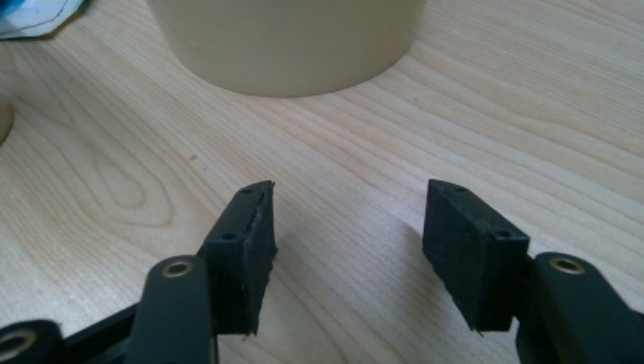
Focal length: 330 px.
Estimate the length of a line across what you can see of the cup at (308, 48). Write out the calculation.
True size ≈ 10.6 cm
Endpoints: (172, 48), (406, 48)
Apparent size = 406 − 172 = 234 px
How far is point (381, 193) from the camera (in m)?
0.120
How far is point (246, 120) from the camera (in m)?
0.138
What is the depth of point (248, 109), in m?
0.141
